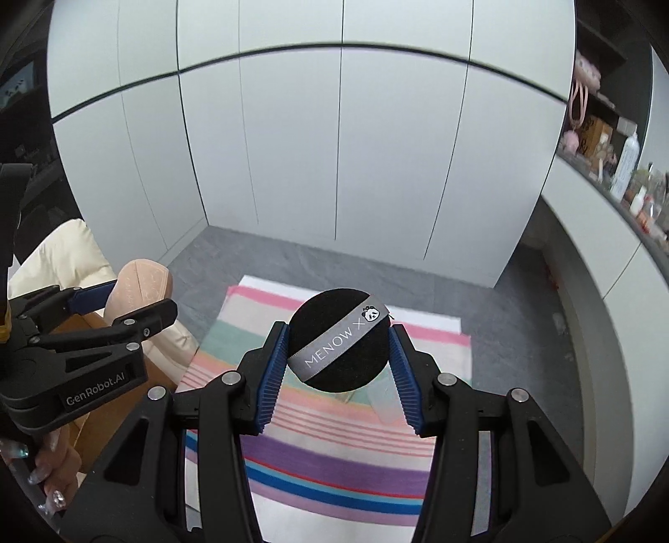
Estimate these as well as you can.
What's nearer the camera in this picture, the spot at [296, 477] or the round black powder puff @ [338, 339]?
the round black powder puff @ [338, 339]
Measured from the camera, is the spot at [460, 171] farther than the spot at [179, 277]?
no
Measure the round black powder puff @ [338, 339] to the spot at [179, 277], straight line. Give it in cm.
around 143.6 cm
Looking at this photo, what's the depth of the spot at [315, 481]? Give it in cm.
around 30.6 cm
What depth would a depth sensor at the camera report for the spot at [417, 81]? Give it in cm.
around 73.6 cm
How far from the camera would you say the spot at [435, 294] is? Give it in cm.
around 121.2 cm
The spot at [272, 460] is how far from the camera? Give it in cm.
around 32.9 cm
